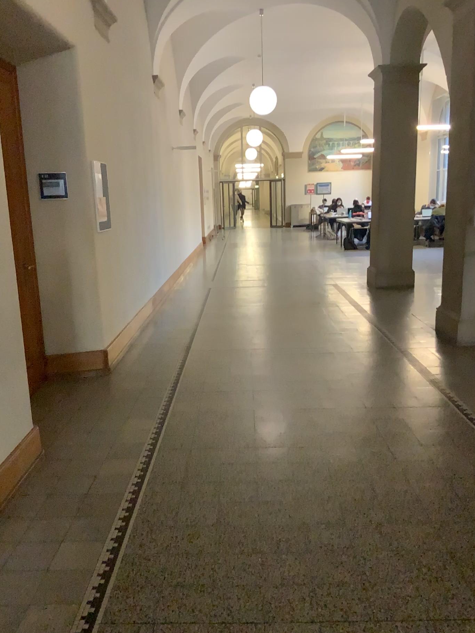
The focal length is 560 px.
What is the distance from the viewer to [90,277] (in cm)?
474

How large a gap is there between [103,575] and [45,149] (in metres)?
3.39

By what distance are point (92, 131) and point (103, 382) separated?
2.14m

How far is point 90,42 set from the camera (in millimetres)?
4695

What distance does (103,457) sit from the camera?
330cm

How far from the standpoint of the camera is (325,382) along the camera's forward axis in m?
4.49

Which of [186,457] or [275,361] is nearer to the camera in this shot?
[186,457]

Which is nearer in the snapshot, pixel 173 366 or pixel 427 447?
pixel 427 447

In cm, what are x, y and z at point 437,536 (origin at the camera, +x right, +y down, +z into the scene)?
(89, 98, 250)

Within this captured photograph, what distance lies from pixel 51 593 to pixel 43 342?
2.86 metres

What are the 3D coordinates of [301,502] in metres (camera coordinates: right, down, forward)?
(0.32, 0.92, 2.79)

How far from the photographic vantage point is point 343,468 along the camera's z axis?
10.2ft

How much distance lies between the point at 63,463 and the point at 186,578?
1.27 m

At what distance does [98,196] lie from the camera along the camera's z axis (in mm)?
4719

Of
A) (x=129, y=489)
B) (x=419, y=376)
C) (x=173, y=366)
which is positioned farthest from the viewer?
(x=173, y=366)

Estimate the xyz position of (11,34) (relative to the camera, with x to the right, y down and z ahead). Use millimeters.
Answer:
(-1462, -1825, 3556)

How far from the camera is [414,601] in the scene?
211 centimetres

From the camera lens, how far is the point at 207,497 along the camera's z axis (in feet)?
9.36

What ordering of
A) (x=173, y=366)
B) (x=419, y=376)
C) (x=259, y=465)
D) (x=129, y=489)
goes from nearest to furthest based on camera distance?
1. (x=129, y=489)
2. (x=259, y=465)
3. (x=419, y=376)
4. (x=173, y=366)

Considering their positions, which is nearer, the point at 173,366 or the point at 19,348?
the point at 19,348

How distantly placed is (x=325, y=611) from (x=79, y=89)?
13.3 ft

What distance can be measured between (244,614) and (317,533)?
1.89 feet

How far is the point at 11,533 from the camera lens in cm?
257
